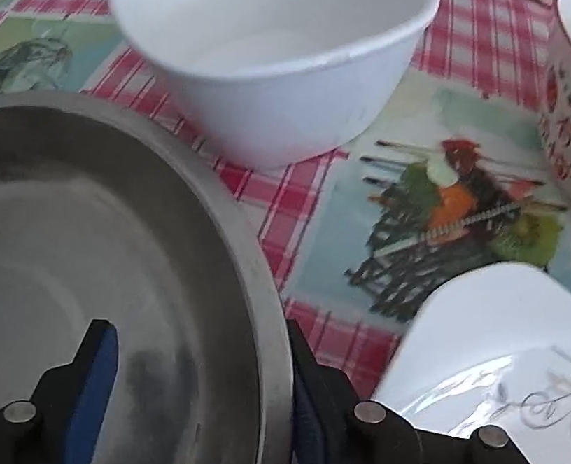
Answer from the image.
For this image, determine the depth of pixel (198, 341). approx. 12.8 cm
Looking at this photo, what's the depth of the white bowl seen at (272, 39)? approx. 19.6 cm
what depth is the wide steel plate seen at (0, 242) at approx. 14.5 cm
